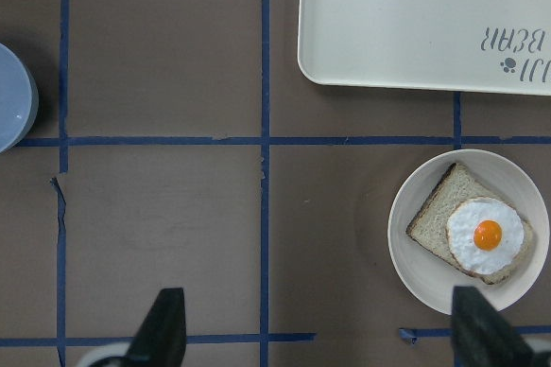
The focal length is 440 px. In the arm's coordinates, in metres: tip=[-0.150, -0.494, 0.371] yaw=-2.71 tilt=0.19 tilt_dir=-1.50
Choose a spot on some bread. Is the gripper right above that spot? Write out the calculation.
Bread: pixel (457, 186)
Going straight down, the gripper lands at: (273, 209)
Error right in the image: about 0.221 m
Error up in the image: about 0.023 m
Image right, in the arm's axes = (cos(yaw), sin(yaw)) = (cos(-2.71), sin(-2.71)) = (-0.908, -0.418)
Image up, in the arm's axes = (-sin(yaw), cos(yaw)) = (0.418, -0.908)
Move = error right * image right + error up * image up = 0.221 * (-0.908, -0.418) + 0.023 * (0.418, -0.908) = (-0.191, -0.113) m
Target = tip + move = (-0.150, -0.494) + (-0.191, -0.113) = (-0.341, -0.607) m
Length of the move = sqrt((-0.191)^2 + (-0.113)^2) = 0.222 m
Lined up (within 0.02 m)? 0.222 >= 0.02, so no
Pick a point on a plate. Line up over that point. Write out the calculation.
Plate: pixel (425, 274)
Going straight down, the gripper lands at: (273, 209)
Error right in the image: about 0.183 m
Error up in the image: about -0.083 m
Image right, in the arm's axes = (cos(yaw), sin(yaw)) = (cos(-2.71), sin(-2.71)) = (-0.908, -0.418)
Image up, in the arm's axes = (-sin(yaw), cos(yaw)) = (0.418, -0.908)
Move = error right * image right + error up * image up = 0.183 * (-0.908, -0.418) + (-0.083) * (0.418, -0.908) = (-0.201, -0.001) m
Target = tip + move = (-0.150, -0.494) + (-0.201, -0.001) = (-0.351, -0.495) m
Length of the move = sqrt((-0.201)^2 + (-0.001)^2) = 0.201 m
Lined up before the move (within 0.02 m)? 0.201 >= 0.02, so no
